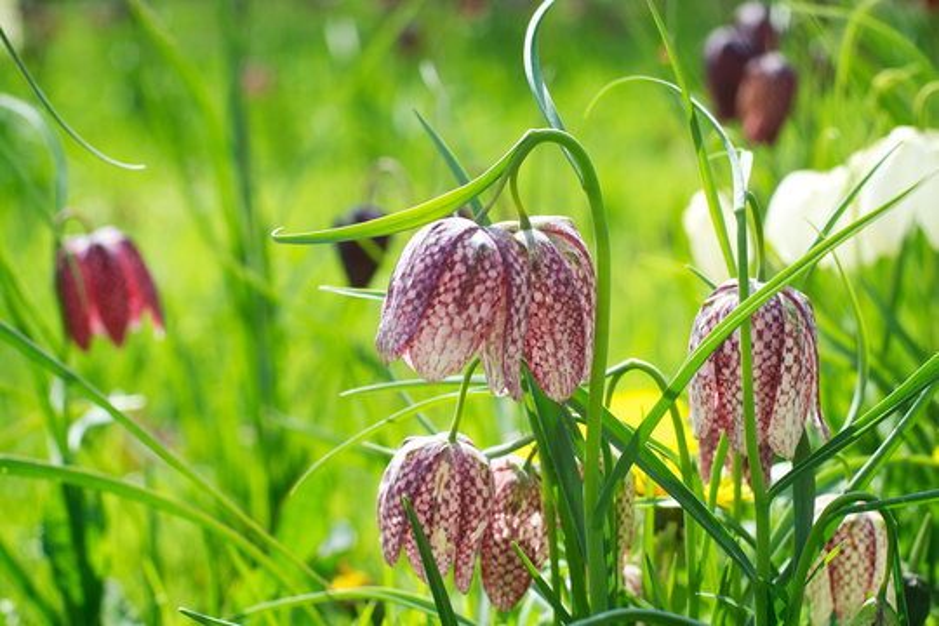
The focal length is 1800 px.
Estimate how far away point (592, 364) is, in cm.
41.6
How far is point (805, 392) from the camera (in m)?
0.426
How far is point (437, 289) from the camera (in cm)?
40.4
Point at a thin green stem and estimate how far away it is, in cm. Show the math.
Location: (461, 399)
Edges: (451, 442), (473, 359)
Span in pixels = sqrt((473 - 451)^2 + (442 - 359)^2) = 86 px
Real span ≈ 2.1 cm
Distance from the camera = focal length * real span / span in pixels = 1800 * 2.1 / 86 = 44.0 cm
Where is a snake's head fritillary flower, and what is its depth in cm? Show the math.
Location: (769, 376)
Edges: (743, 452), (783, 289)
Span in pixels = sqrt((783 - 743)^2 + (452 - 289)^2) = 168 px
Real span ≈ 4.0 cm
Distance from the camera = focal length * real span / span in pixels = 1800 * 4.0 / 168 = 42.9 cm
